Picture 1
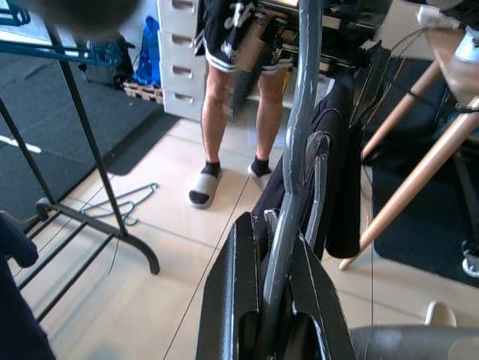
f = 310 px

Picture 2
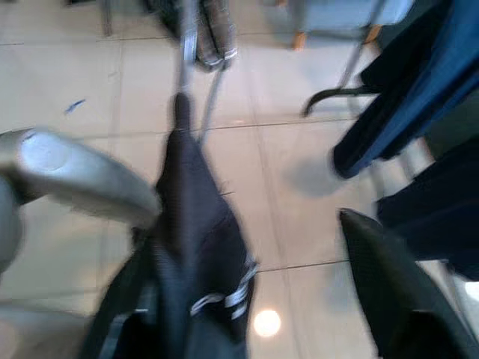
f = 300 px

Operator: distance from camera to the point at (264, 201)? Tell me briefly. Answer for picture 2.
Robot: Roughly 93.8cm.
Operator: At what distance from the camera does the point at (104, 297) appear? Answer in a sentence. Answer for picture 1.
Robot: That's 91.2cm.
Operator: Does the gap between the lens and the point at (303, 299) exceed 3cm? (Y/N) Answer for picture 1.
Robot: Y
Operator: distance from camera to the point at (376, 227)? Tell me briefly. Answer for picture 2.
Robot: Depth: 9.6cm.
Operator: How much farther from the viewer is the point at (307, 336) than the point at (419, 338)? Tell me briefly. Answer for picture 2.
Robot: 73.1cm, approximately.
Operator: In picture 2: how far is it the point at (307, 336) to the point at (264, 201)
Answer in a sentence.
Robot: The distance is about 38.8cm.
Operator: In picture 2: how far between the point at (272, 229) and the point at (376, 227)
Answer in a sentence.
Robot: The distance is about 82.4cm.
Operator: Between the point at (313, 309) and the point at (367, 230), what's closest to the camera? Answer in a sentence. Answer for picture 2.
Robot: That's the point at (367, 230).
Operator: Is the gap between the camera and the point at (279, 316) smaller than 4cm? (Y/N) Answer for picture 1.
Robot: N
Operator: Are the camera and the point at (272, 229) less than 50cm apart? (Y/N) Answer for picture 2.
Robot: N
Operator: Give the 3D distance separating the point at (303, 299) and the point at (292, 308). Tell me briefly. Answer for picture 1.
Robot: Just about 0.3cm.
